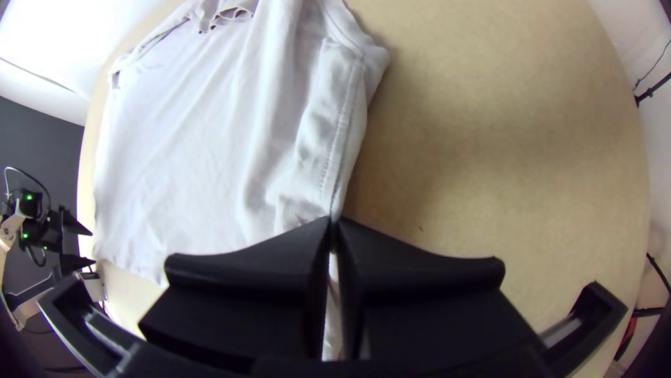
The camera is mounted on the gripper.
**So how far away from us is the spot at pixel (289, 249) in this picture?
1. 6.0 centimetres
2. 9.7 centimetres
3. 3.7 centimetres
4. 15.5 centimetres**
1

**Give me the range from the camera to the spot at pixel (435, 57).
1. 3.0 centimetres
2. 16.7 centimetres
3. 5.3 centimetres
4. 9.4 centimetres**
2

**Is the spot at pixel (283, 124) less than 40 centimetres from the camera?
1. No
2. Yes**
2

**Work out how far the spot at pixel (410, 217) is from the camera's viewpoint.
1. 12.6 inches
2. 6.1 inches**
2

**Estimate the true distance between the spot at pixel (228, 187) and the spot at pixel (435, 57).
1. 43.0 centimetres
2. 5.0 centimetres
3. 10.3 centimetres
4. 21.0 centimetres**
4

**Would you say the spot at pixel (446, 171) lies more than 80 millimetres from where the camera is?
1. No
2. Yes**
2

